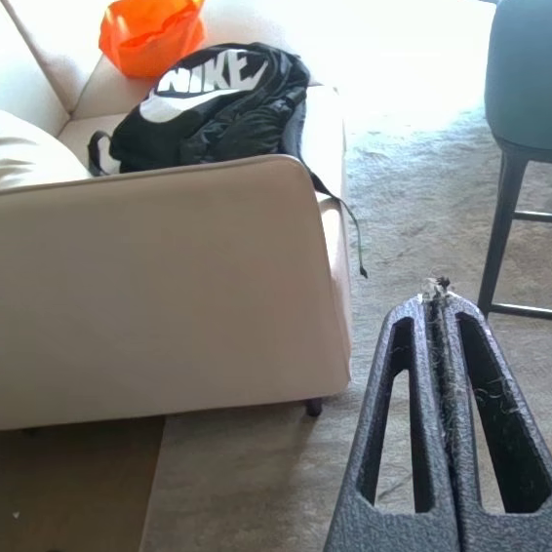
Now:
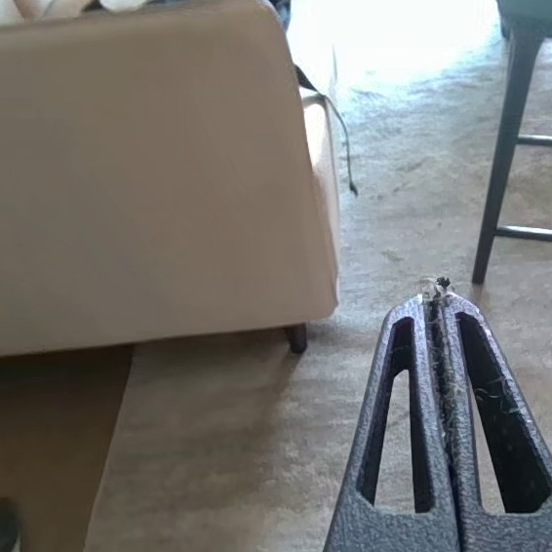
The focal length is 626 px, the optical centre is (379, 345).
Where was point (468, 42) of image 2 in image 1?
[465, 104]
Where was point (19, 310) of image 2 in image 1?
[73, 390]
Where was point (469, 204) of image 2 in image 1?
[467, 270]
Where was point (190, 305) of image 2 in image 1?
[222, 384]
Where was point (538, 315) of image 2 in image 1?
[528, 382]
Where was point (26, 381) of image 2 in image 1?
[70, 440]
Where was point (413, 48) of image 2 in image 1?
[414, 108]
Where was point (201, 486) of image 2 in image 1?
[231, 542]
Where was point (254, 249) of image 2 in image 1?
[279, 341]
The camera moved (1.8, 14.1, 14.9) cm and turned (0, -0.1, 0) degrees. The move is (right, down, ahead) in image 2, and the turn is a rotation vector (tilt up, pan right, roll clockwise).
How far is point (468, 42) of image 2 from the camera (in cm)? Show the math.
Same point in image 1: (465, 104)
Lens distortion: small
Corrected for the turn = (465, 104) rotated by (0, 0.1, 0) degrees = (466, 104)
Disparity in y = 104 - 42 = 62 px
Pixels from centre = 104 - 345 = -241 px
Depth = (focal length * move down - pixels from centre * move ahead) / disparity = (626 * 14.1 - (-241) * 14.9) / 62 = (8826.6 - (-3590.9)) / 62 = 12417.5 / 62 = 200.3 cm
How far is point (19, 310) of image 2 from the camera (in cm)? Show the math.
Same point in image 1: (73, 390)
Lens distortion: small
Corrected for the turn = (73, 390) rotated by (0, 0.1, 0) degrees = (74, 390)
Disparity in y = 390 - 310 = 80 px
Pixels from centre = 390 - 345 = 45 px
Depth = (focal length * move down - pixels from centre * move ahead) / disparity = (626 * 14.1 - 45 * 14.9) / 80 = (8826.6 - 670.5) / 80 = 8156.1 / 80 = 102.0 cm
